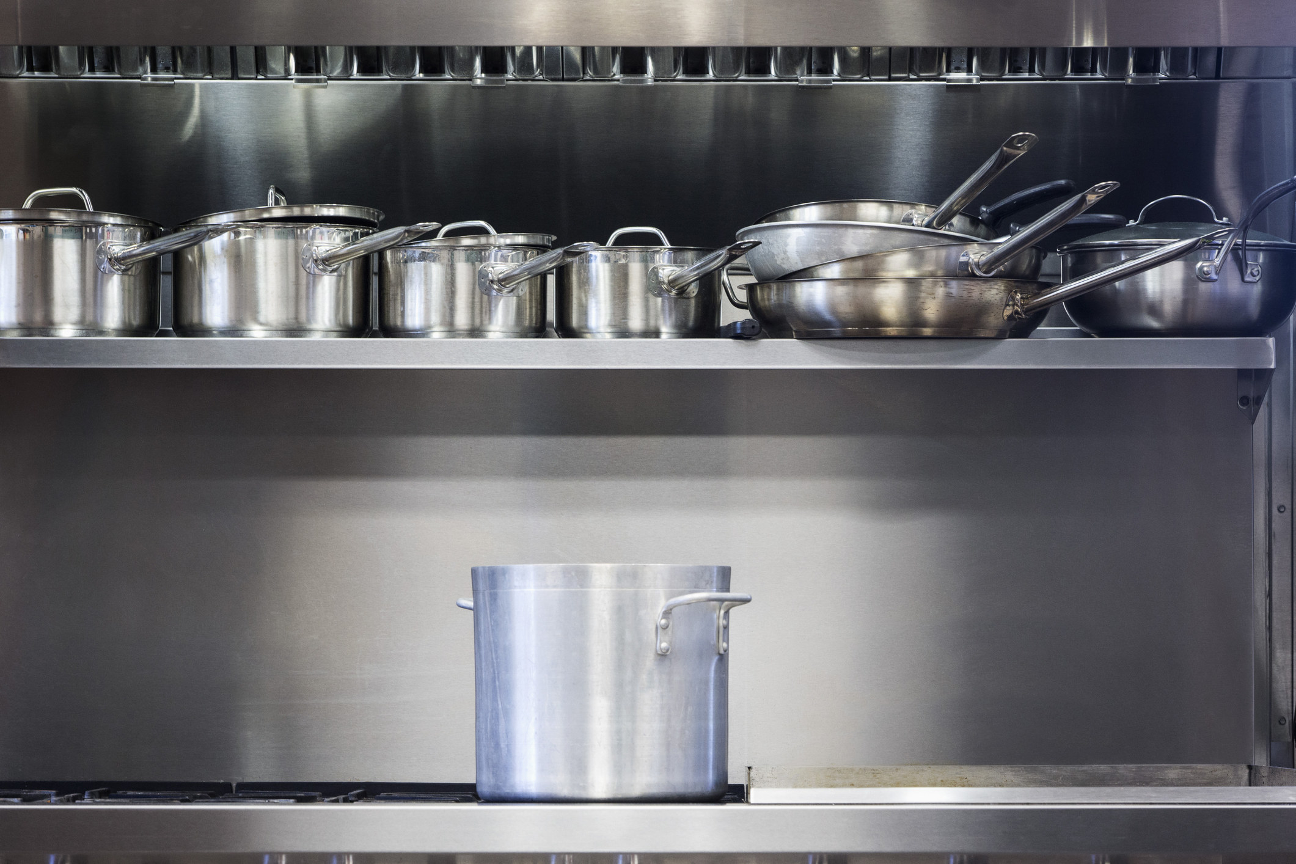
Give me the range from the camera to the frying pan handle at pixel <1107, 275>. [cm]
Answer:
Depth: 199.0 cm.
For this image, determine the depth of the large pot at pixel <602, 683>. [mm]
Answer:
Roughly 1911 mm.
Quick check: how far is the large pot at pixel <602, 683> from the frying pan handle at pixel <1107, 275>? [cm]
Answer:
I'd say 71.5 cm.
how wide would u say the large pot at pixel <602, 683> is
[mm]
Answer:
Around 266 mm across.
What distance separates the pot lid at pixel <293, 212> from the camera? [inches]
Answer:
Estimated at 82.0 in.
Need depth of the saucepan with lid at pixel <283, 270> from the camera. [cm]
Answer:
The saucepan with lid at pixel <283, 270> sits about 207.4 cm away.
